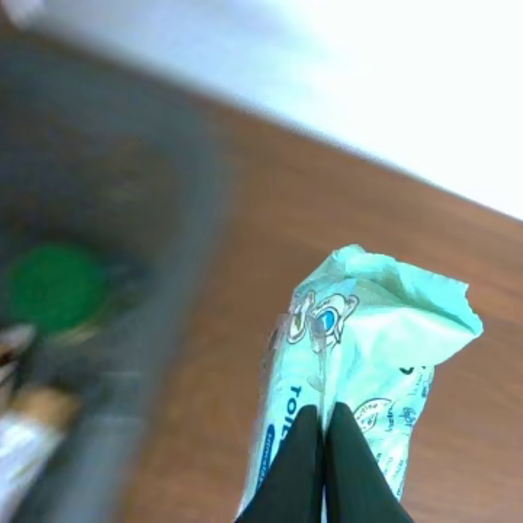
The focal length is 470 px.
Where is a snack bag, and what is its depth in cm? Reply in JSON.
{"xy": [379, 320], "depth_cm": 10.9}
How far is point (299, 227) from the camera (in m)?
0.564
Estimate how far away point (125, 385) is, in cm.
43.0
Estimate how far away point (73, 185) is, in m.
0.513
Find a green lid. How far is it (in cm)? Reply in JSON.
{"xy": [57, 275], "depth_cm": 36.7}
